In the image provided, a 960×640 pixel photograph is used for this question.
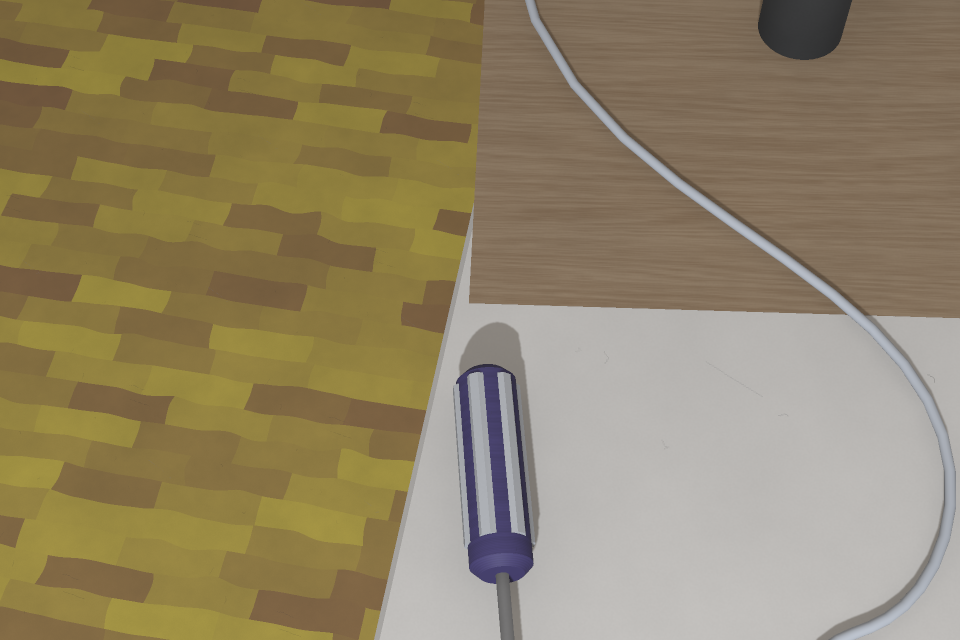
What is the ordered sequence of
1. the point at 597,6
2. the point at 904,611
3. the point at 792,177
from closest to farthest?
the point at 904,611 → the point at 792,177 → the point at 597,6

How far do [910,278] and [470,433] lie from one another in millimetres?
175

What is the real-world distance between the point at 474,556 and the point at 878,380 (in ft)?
0.52

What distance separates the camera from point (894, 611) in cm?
46.2

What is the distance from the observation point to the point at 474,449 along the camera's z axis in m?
0.47

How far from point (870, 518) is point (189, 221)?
105.9cm

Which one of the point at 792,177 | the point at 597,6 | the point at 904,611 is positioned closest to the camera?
the point at 904,611

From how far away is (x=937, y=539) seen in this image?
47.6 cm

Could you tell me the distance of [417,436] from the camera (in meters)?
1.32

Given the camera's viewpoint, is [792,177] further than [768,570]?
Yes

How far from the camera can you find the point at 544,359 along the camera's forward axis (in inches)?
20.31

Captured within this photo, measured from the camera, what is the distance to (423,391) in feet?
4.41

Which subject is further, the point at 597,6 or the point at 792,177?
the point at 597,6

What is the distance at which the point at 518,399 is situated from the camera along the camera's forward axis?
0.49 meters

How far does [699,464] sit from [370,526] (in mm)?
807

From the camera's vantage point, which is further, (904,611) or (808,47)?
(808,47)

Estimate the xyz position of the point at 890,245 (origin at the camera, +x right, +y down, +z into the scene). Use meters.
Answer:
(0.150, -0.027, 0.540)

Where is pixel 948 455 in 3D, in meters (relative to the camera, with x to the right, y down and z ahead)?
(0.155, 0.045, 0.491)

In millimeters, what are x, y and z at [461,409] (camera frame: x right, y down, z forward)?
(-6, 30, 488)

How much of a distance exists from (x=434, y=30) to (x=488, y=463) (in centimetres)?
116.3

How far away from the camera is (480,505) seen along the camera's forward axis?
464mm

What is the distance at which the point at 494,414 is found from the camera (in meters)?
0.48

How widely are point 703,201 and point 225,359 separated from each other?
2.881 ft
